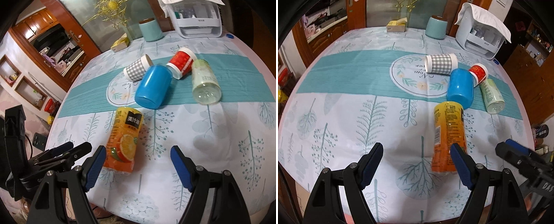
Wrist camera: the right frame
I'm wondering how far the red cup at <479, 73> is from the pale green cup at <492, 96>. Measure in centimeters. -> 8.6 centimeters.
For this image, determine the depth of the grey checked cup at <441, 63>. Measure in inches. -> 10.2 inches.
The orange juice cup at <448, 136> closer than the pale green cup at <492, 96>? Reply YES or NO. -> YES.
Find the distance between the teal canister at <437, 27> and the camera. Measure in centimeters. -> 39.9 centimeters.
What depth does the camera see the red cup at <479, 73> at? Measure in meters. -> 0.268 meters.
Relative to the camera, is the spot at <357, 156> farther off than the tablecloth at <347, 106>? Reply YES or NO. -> NO.
